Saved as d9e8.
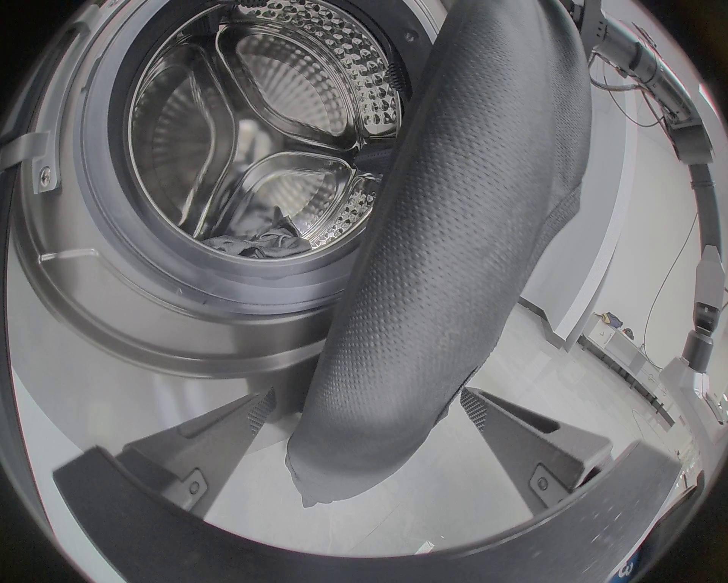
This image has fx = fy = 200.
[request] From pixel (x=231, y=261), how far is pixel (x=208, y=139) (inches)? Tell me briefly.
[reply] Just about 10.2 inches.
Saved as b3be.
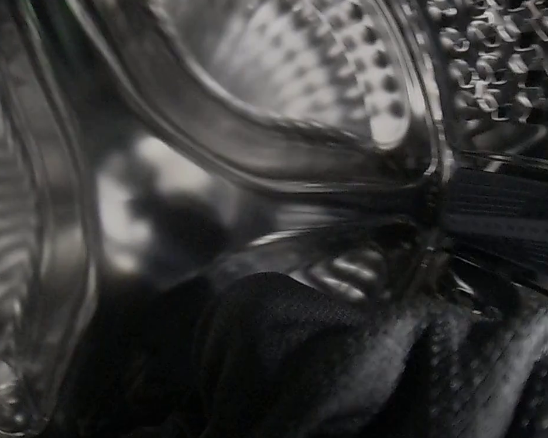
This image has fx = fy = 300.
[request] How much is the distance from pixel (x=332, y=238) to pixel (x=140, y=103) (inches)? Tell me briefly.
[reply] About 6.4 inches.
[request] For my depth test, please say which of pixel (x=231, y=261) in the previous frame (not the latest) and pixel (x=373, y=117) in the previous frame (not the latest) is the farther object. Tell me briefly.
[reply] Probably pixel (x=373, y=117) in the previous frame (not the latest).
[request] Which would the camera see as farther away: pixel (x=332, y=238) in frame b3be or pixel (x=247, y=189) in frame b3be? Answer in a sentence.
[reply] Pixel (x=332, y=238) in frame b3be is further away.
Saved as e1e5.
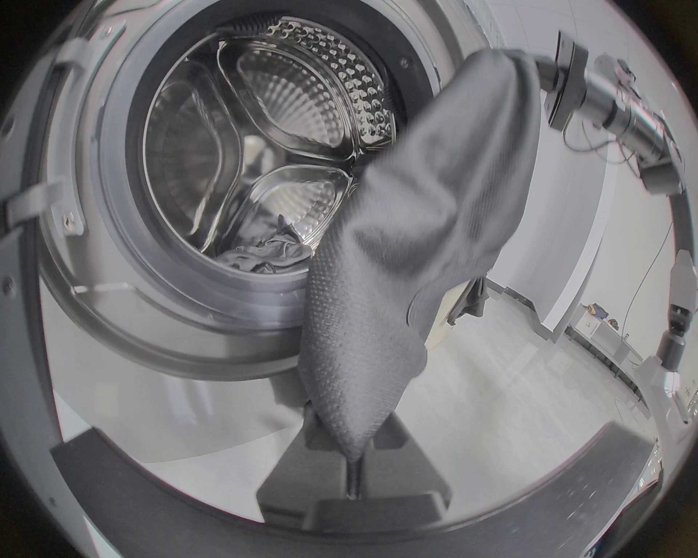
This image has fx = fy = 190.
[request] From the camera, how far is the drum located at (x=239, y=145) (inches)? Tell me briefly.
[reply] About 10.5 inches from the camera.
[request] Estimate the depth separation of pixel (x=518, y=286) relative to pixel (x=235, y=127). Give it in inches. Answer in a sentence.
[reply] It's 63.4 inches deeper.
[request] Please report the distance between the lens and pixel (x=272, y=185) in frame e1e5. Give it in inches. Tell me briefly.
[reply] Roughly 14.0 inches from the viewpoint.
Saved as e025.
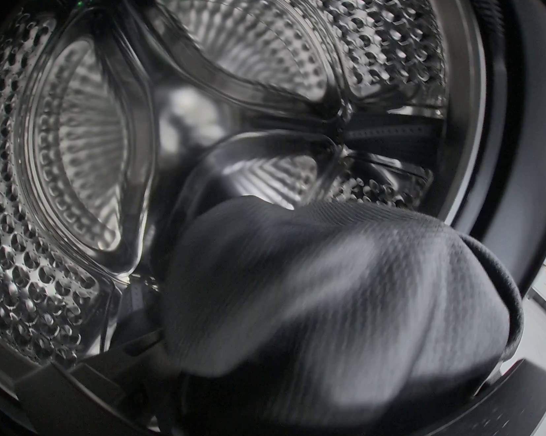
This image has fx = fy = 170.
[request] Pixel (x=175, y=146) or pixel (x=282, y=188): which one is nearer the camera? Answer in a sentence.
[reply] Pixel (x=175, y=146) sits closer.
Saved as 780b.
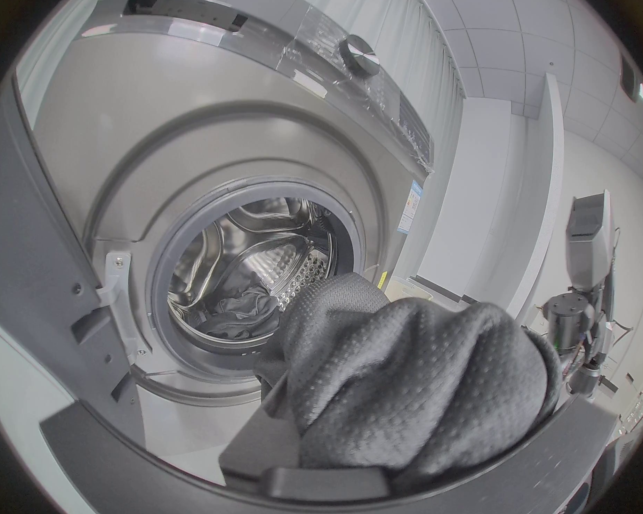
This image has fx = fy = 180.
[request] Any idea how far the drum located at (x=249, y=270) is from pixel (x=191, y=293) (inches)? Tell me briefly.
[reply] roughly 7.0 inches
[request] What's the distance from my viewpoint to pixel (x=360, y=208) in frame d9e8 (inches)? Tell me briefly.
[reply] About 16.9 inches from the camera.
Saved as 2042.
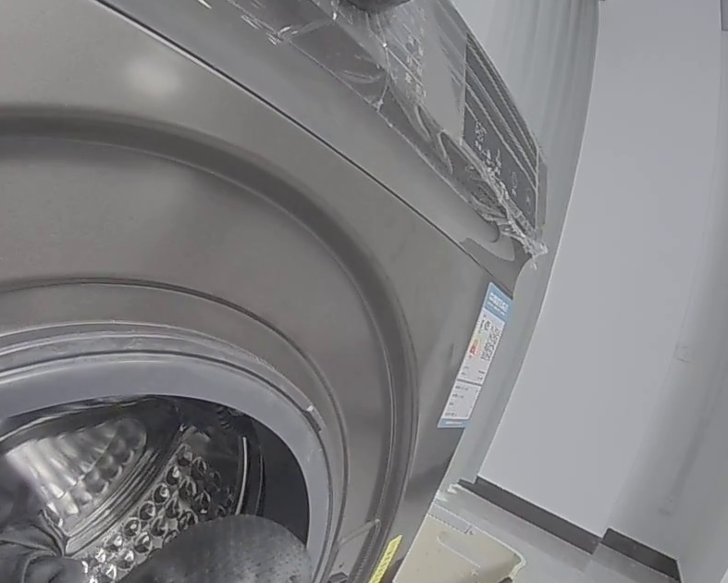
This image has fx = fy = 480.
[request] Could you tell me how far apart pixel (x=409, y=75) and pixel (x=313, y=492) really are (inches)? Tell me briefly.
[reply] Just about 8.4 inches.
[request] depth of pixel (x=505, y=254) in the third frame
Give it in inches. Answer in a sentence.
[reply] I'd estimate 70.7 inches.
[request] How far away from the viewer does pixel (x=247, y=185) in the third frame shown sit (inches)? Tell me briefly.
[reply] Around 12.5 inches.
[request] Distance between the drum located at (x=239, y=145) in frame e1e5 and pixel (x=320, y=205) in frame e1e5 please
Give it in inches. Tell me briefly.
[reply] Straight line: 9.6 inches.
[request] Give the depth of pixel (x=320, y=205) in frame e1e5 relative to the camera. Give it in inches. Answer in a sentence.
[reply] That's 18.5 inches.
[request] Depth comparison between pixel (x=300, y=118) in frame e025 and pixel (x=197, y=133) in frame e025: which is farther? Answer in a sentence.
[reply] I'd go with pixel (x=300, y=118) in frame e025.
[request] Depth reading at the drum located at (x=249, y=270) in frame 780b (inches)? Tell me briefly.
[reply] Around 20.8 inches.
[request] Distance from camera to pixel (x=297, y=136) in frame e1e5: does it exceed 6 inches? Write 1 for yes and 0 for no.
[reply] 1
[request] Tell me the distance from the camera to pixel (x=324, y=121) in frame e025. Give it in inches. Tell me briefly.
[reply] Around 10.3 inches.
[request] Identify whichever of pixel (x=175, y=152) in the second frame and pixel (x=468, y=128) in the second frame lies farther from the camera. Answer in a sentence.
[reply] Pixel (x=468, y=128) in the second frame is the farther one.
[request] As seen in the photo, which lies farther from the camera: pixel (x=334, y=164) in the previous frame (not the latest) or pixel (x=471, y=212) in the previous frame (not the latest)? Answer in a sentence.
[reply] My answer is pixel (x=471, y=212) in the previous frame (not the latest).
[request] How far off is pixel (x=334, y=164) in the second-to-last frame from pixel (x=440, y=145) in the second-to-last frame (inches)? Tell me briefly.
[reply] Just about 79.6 inches.
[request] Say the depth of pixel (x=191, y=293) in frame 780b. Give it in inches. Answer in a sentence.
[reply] I'd estimate 16.6 inches.
